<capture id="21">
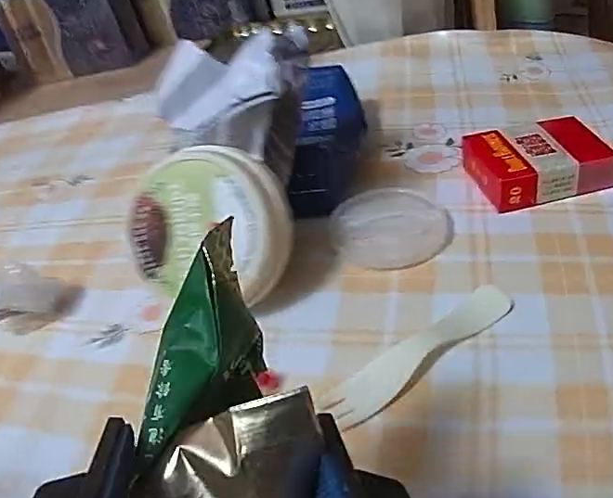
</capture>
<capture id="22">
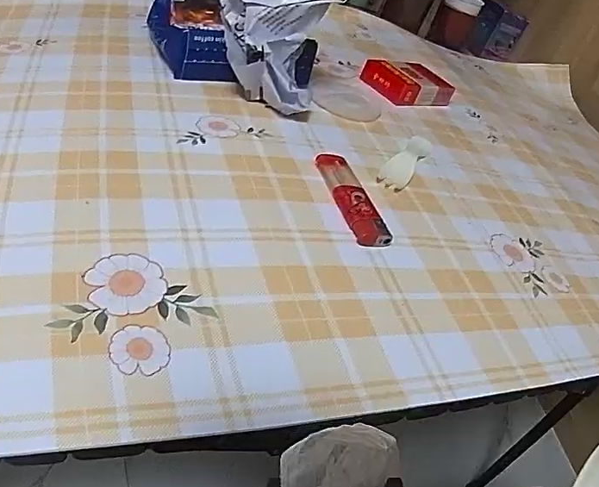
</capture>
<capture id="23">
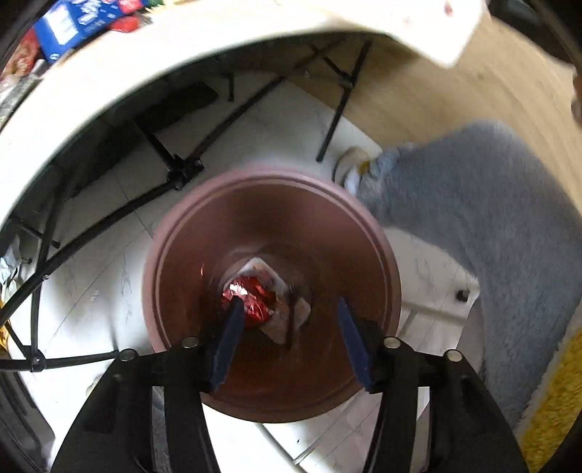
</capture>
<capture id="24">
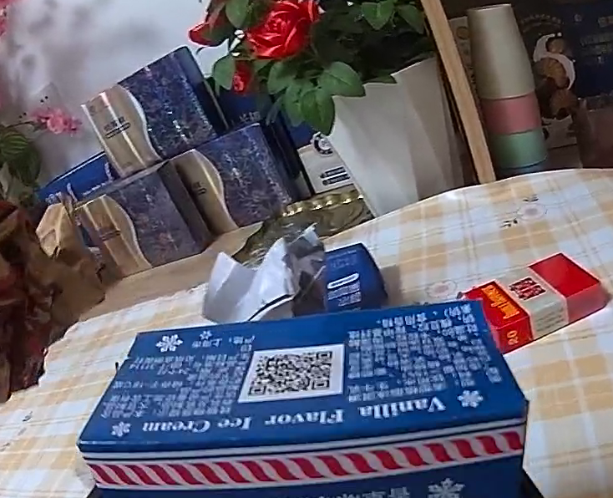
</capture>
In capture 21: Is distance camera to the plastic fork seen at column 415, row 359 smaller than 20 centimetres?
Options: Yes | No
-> No
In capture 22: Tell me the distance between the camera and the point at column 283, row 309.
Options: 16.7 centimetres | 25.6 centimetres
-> 25.6 centimetres
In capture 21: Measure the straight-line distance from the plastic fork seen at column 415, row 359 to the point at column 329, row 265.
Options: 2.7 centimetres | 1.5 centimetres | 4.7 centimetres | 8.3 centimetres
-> 8.3 centimetres
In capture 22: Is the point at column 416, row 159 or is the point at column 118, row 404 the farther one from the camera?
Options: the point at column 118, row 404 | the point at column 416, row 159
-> the point at column 416, row 159
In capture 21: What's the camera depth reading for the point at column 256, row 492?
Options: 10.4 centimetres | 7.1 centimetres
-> 10.4 centimetres
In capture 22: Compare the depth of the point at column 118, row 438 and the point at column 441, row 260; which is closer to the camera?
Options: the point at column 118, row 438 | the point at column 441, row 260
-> the point at column 118, row 438
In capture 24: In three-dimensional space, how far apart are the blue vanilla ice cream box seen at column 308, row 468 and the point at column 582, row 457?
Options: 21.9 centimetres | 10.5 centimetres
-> 21.9 centimetres
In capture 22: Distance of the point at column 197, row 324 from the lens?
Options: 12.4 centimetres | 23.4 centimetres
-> 23.4 centimetres
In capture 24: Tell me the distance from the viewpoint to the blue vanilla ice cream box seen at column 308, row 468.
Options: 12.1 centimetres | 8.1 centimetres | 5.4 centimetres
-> 8.1 centimetres
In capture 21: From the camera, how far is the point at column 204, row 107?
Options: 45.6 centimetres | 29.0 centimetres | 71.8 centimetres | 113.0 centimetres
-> 29.0 centimetres
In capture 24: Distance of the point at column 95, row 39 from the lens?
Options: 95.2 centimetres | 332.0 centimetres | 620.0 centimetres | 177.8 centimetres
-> 95.2 centimetres
